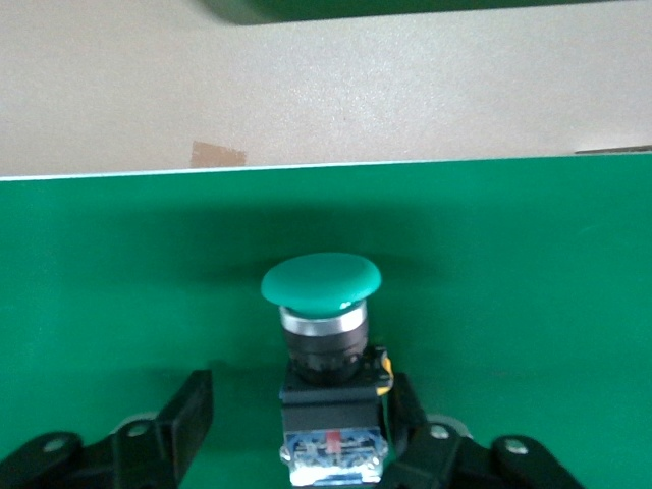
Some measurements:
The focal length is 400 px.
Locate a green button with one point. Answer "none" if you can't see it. (321, 281)
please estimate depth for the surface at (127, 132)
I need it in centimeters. 20.9 centimeters
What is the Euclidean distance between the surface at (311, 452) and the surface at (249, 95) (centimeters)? 16.7 centimeters
